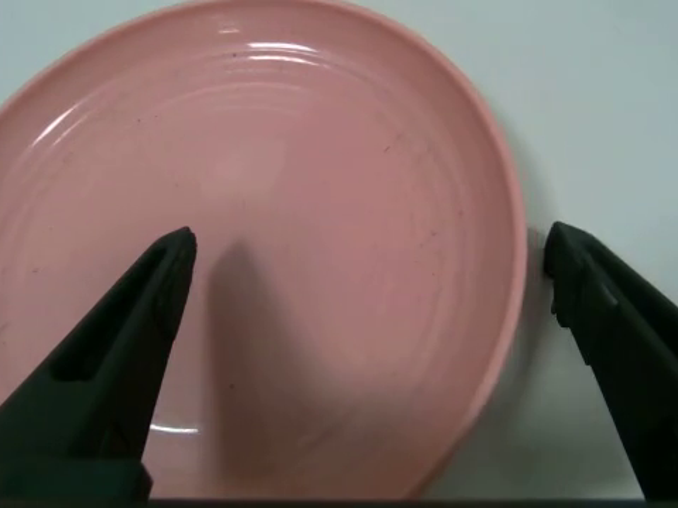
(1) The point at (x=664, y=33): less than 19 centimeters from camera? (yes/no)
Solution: Yes
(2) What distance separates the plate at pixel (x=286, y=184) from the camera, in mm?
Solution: 135 millimeters
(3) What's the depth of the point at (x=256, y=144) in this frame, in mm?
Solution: 139 millimeters
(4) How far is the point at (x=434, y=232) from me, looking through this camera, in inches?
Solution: 5 inches
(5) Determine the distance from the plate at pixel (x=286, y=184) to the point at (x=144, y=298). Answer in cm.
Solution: 6 centimeters
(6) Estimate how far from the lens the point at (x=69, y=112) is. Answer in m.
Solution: 0.15 meters
